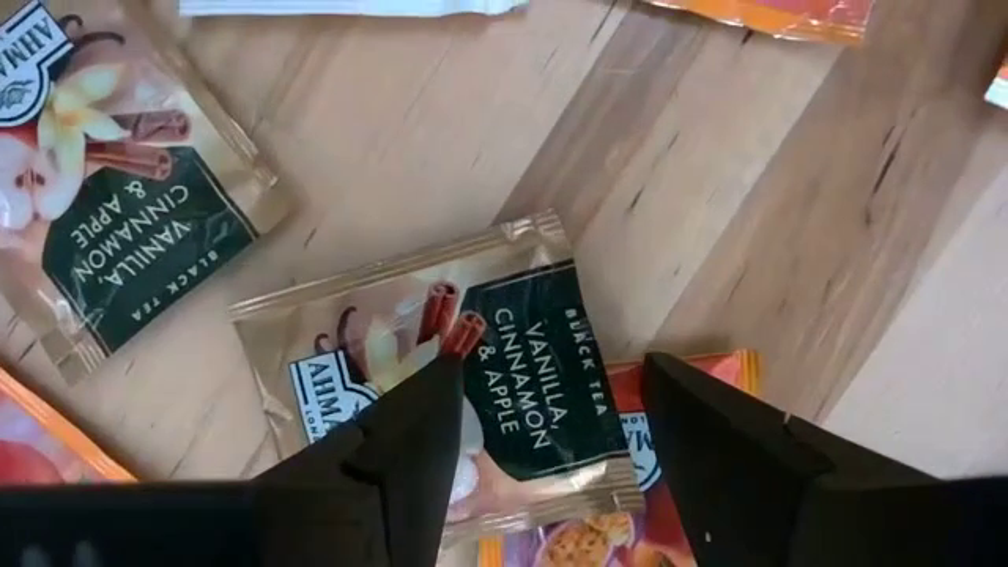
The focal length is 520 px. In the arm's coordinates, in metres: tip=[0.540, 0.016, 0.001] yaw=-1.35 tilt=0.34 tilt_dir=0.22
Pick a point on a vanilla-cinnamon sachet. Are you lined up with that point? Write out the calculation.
Vanilla-cinnamon sachet: at (471, 378)
Spot straight below the gripper: (559, 373)
Gap right in the picture ≈ -0.019 m
Gap up in the picture ≈ -0.001 m
Picture right, in the arm's axes = (cos(yaw), sin(yaw)) = (cos(-1.35), sin(-1.35)) = (0.219, -0.976)
Picture up, in the arm's axes = (-sin(yaw), cos(yaw)) = (0.976, 0.219)
Move = gap right × picture right + gap up × picture up = -0.019 × (0.219, -0.976) + (-0.001) × (0.976, 0.219) = (-0.005, 0.018) m
Target = tip + move = (0.540, 0.016) + (-0.005, 0.018) = (0.535, 0.034) m
Length of the move = √((-0.005)² + 0.018²) = 0.019 m
Lined up (within 0.02 m)? 0.019 < 0.02, so yes
